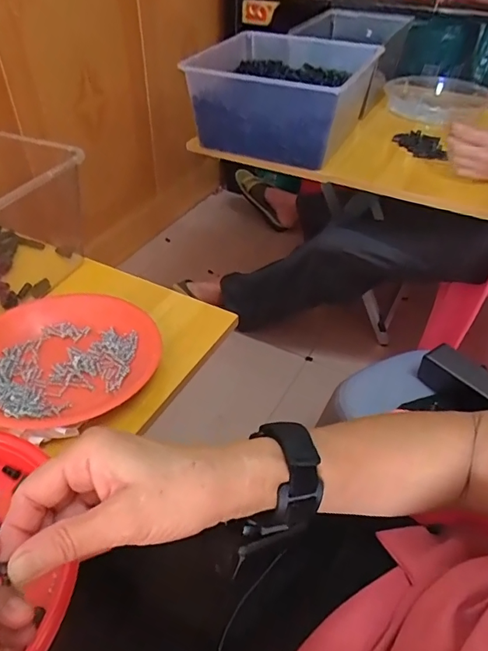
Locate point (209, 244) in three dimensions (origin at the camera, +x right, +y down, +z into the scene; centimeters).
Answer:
(-12.2, -28.4, 166.1)

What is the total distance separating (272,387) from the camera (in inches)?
49.47

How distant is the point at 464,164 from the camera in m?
0.830

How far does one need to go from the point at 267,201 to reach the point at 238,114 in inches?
33.34

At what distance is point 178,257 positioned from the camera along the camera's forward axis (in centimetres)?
168.6

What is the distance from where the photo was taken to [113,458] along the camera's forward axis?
23.9 centimetres

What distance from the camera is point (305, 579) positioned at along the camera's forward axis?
39.3 cm

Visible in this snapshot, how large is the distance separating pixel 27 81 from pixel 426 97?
3.247 feet

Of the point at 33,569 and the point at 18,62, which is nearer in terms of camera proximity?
the point at 33,569

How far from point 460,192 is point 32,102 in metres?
0.937

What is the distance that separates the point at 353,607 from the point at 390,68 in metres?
1.526

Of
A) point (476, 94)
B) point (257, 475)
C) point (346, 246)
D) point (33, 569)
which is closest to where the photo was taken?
point (33, 569)

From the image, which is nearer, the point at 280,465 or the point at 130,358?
the point at 280,465

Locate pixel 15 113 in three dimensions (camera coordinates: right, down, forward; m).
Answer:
(-0.495, -0.457, 1.024)

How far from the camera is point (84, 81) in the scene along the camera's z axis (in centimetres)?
120.8

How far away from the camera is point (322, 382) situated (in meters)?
1.231

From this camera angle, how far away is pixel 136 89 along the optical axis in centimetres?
136.5

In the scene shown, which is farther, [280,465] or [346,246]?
[346,246]

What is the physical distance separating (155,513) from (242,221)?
1474mm

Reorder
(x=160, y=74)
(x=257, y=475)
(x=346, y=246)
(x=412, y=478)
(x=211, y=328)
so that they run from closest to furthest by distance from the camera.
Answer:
(x=257, y=475) → (x=412, y=478) → (x=211, y=328) → (x=346, y=246) → (x=160, y=74)

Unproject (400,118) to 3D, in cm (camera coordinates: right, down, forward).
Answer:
(35.9, -47.6, 111.2)

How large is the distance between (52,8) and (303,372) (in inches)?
41.06

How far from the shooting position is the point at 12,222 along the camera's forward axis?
3.568 ft
